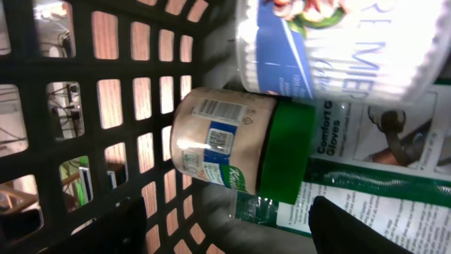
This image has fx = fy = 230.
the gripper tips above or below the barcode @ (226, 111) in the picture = below
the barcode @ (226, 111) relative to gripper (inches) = right by 0, then up by 1, then forward by 2
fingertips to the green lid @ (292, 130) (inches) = 2
